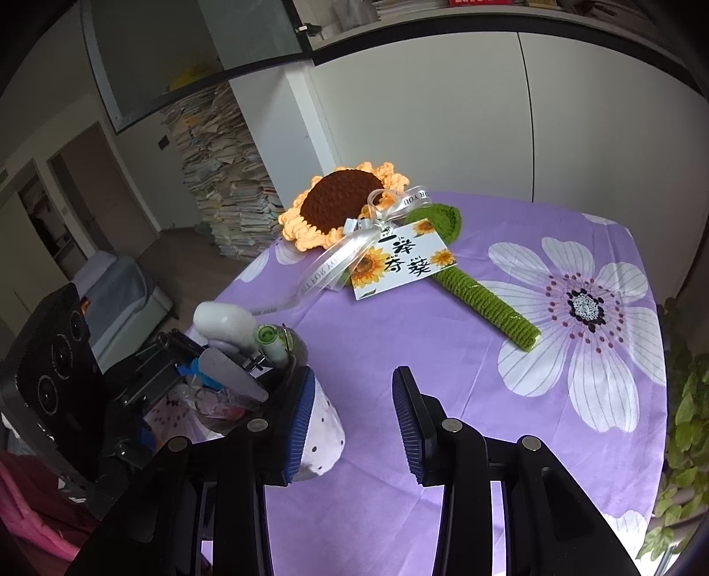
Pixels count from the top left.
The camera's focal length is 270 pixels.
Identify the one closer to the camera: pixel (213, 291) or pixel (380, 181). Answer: pixel (380, 181)
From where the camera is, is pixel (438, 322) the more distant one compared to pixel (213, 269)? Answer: no
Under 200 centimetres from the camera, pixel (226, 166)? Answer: yes
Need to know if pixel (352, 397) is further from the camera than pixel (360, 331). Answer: no
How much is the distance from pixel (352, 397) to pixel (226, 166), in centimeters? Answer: 119.0
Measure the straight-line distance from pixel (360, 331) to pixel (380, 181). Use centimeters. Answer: 24.1
